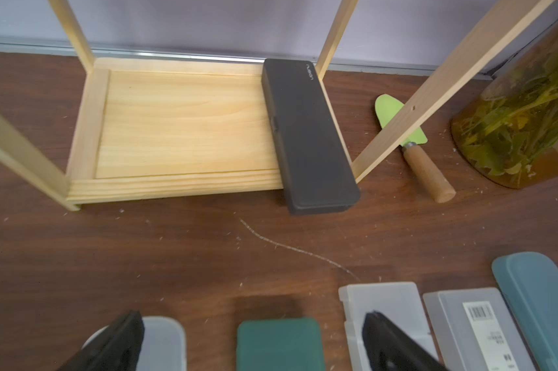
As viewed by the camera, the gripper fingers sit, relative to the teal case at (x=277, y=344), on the left.
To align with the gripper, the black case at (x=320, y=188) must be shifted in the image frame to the left.
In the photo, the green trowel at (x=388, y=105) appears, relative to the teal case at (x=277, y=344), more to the right.
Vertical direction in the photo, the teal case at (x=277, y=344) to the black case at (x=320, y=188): up.
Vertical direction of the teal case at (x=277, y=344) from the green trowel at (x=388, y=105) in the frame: down
